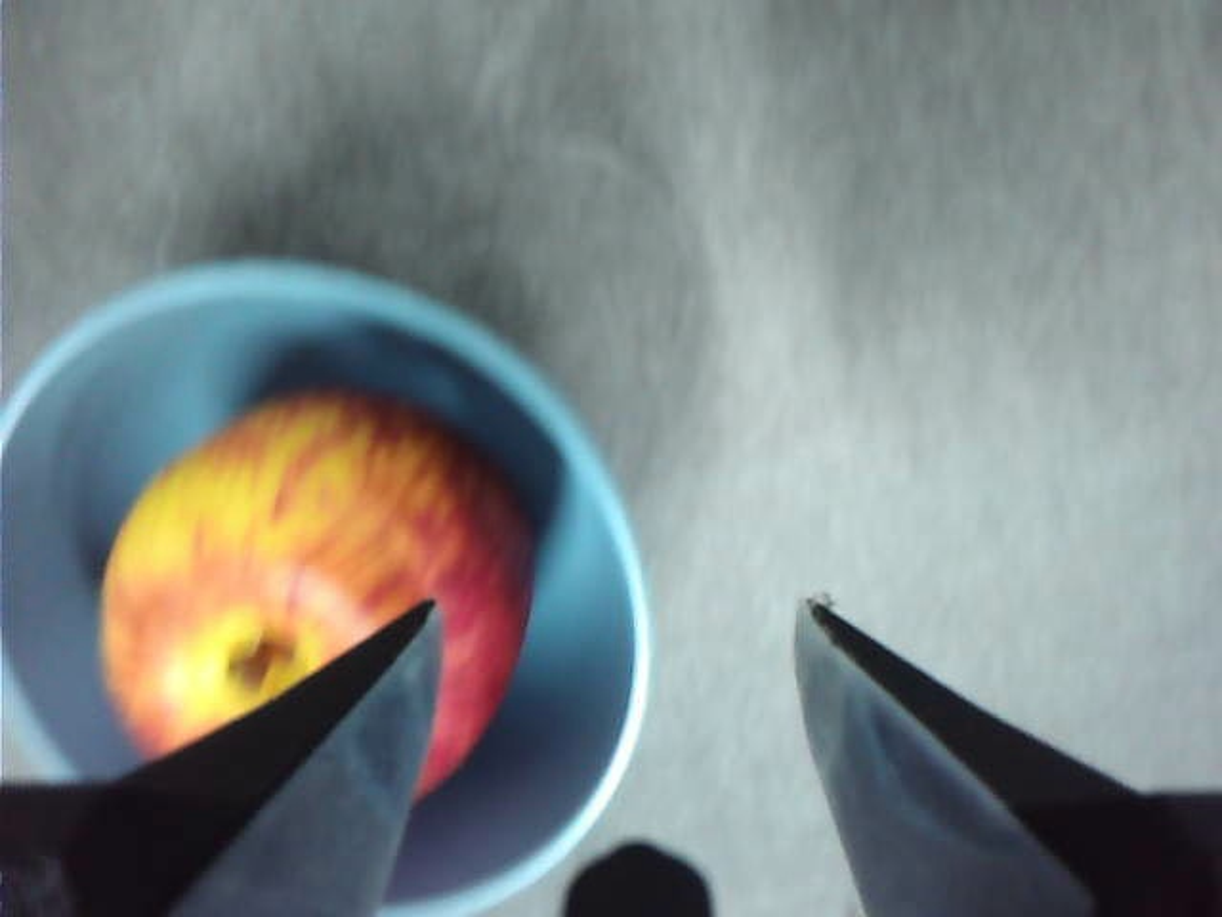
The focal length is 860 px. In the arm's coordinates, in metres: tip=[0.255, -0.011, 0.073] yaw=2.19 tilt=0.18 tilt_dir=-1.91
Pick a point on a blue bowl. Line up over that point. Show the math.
Blue bowl: pixel (573, 459)
Going straight down, the gripper lands at: (642, 551)
Gap right in the image: about -0.013 m
Gap up in the image: about 0.018 m
Image right, in the arm's axes = (cos(yaw), sin(yaw)) = (cos(2.19), sin(2.19)) = (-0.580, 0.814)
Image up, in the arm's axes = (-sin(yaw), cos(yaw)) = (-0.814, -0.580)
Move = gap right * image right + gap up * image up = -0.013 * (-0.580, 0.814) + 0.018 * (-0.814, -0.580) = (-0.007, -0.021) m
Target = tip + move = (0.255, -0.011) + (-0.007, -0.021) = (0.248, -0.032) m
Length of the move = sqrt((-0.007)^2 + (-0.021)^2) = 0.022 m
Lined up before the move (within 0.02 m)? 0.022 >= 0.02, so no
